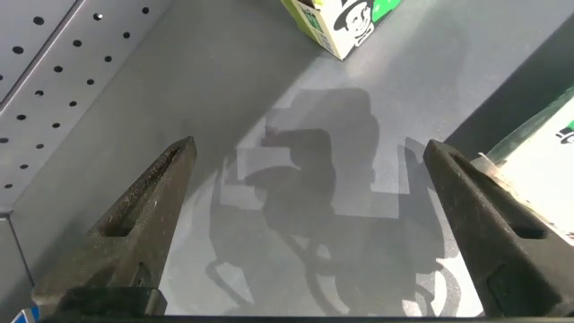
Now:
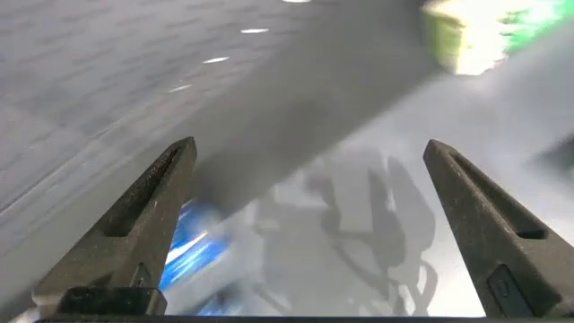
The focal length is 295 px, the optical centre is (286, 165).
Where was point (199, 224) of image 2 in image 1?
hidden
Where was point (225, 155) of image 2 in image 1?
[85, 210]
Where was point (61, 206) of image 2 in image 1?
out of view
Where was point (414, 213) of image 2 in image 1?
[301, 256]
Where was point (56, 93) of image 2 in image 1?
out of view
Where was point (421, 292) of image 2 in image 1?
out of view
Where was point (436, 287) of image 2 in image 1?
out of view
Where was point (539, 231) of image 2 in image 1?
on the gripper
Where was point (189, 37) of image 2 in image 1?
out of view
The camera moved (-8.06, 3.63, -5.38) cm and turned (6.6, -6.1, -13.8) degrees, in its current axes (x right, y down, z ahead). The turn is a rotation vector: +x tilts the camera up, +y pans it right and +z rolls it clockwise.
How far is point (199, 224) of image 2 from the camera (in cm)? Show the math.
In image 1: hidden, so can't triangulate
Depth by eye ≈ 28.2 cm
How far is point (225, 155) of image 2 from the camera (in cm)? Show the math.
In image 1: (85, 210)
Lens distortion: small
Corrected for the turn = (85, 210) rotated by (-6.6, 6.1, 13.8) degrees = (117, 197)
Disparity in x = 117 − 225 = -108 px
Pixels from centre = 117 − 286 = -169 px
Depth = (focal length × move right − pixels from centre × move ahead) ÷ disparity = (295 × (-8.06) − (-169) × (-5.38)) ÷ (-108) = (-2377.7 − 909.22) ÷ (-108) = -3286.92 ÷ (-108) = 30.4 cm
